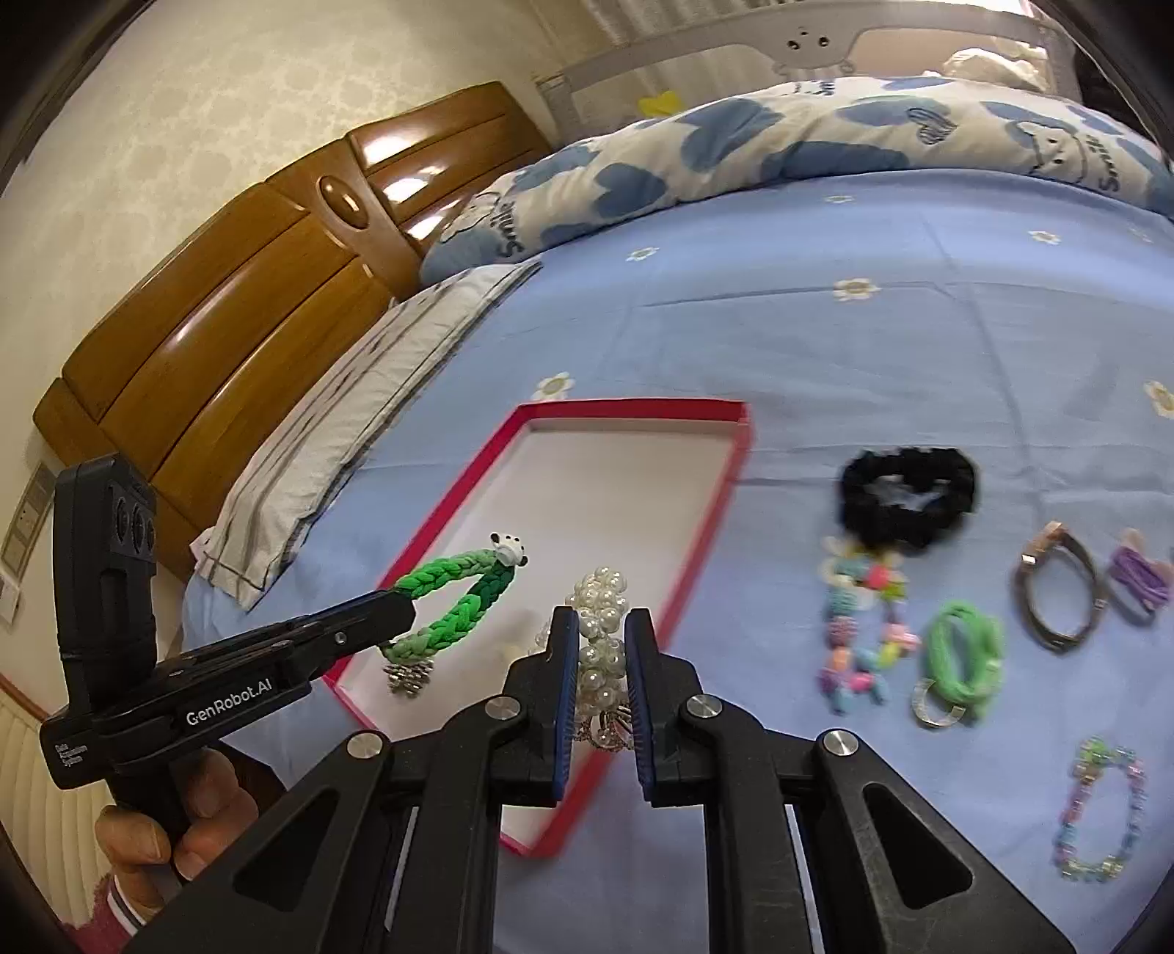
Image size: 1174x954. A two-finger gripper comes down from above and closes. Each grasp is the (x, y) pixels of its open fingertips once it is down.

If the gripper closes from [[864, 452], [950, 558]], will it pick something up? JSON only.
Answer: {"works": true}

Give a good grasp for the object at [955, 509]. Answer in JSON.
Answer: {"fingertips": [[838, 467], [953, 547]]}

